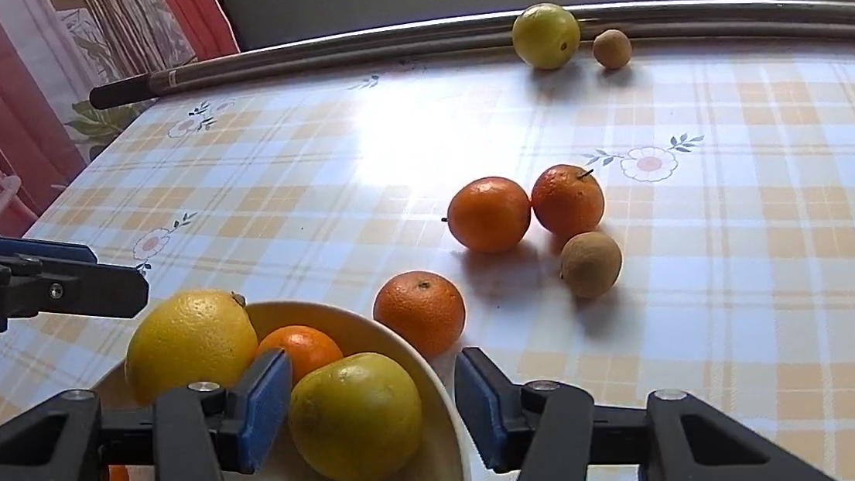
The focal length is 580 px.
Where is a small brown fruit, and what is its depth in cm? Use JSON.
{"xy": [588, 256], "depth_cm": 22.2}
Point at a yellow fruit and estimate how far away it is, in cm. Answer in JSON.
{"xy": [197, 337], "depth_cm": 21.9}
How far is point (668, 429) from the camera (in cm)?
7.4
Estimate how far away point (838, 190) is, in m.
0.214
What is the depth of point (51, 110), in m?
0.814
